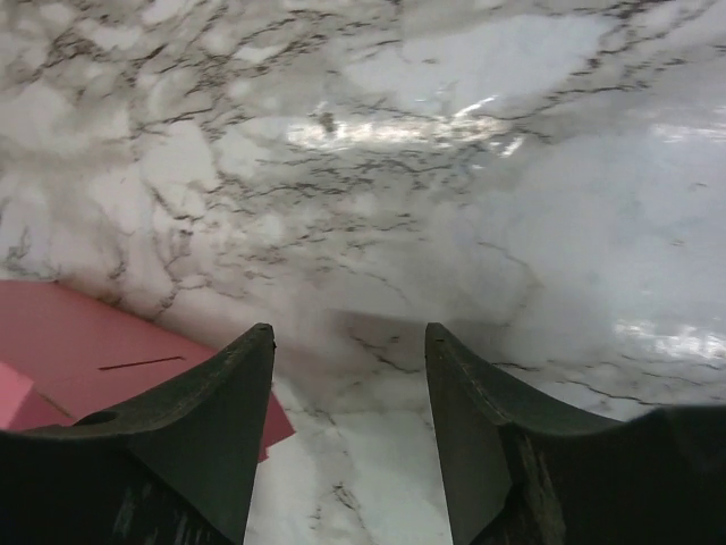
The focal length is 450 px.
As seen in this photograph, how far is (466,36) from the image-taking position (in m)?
0.13

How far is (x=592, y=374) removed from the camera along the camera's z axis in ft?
0.44

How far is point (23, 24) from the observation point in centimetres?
21.0

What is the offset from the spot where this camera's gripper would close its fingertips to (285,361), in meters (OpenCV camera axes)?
(-0.028, 0.017, 0.037)

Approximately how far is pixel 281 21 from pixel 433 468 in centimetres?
17.0

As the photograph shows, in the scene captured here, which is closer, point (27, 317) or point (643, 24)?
point (643, 24)

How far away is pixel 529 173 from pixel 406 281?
53 millimetres

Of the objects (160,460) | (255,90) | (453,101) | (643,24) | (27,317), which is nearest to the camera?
(160,460)

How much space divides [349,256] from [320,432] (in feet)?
0.26

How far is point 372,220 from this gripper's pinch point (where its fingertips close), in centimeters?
4.0

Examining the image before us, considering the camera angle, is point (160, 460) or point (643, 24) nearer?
point (160, 460)

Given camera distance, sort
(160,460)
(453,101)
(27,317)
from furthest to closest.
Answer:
(27,317)
(453,101)
(160,460)

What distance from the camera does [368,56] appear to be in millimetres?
143

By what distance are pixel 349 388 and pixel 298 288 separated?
44 millimetres

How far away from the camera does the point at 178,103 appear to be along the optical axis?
0.18 metres

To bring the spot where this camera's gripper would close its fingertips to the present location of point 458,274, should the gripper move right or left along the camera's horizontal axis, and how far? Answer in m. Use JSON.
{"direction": "right", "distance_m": 0.036}

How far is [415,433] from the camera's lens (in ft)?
0.55

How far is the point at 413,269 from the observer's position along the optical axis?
15.3 cm

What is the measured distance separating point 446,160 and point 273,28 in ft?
0.26

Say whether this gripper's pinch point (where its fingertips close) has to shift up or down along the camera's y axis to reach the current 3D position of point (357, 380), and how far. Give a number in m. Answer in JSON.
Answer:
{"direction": "down", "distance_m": 0.021}

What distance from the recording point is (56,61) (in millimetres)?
206

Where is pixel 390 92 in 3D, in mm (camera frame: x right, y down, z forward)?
(8, -59, 143)

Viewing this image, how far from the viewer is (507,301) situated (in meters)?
0.14

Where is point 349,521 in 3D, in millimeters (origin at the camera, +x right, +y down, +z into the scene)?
(-7, 106, 190)

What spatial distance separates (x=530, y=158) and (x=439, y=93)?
34mm

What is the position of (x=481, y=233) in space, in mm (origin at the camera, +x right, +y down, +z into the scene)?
(36, -13, 140)

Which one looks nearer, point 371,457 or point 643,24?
point 643,24
